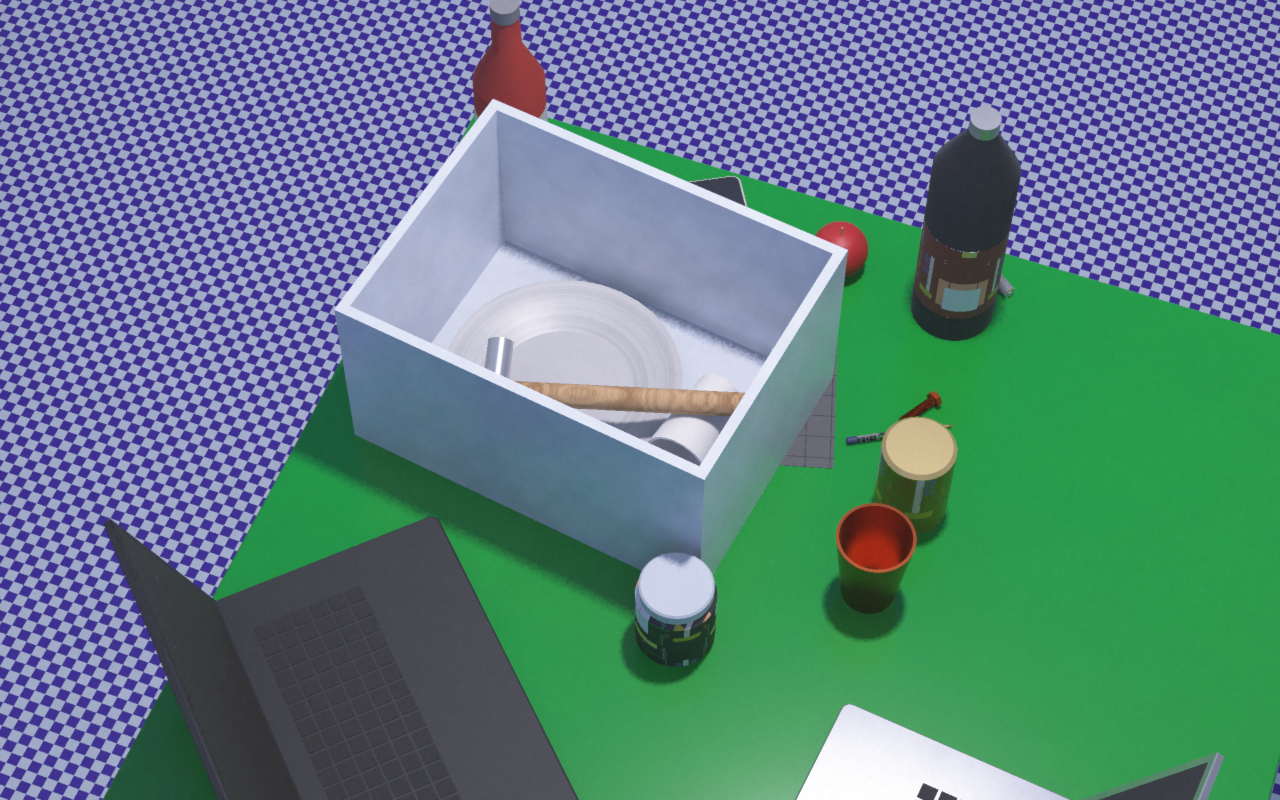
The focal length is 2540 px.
If I'm looking through this camera, how far away is the bottle at (965, 230)?
A: 252 centimetres B: 521 centimetres
A
Guess how far the jar at (675, 609) is from the lens.
A: 96 centimetres B: 151 centimetres C: 239 centimetres D: 61 centimetres
C
Which is nearer to the camera, would you say: the cup at (873, 555) or the spot at pixel (747, 118)?
A: the spot at pixel (747, 118) B: the cup at (873, 555)
B
Is the spot at pixel (380, 481) in front of the spot at pixel (104, 247), as seen from the camera?
A: Yes B: No
A
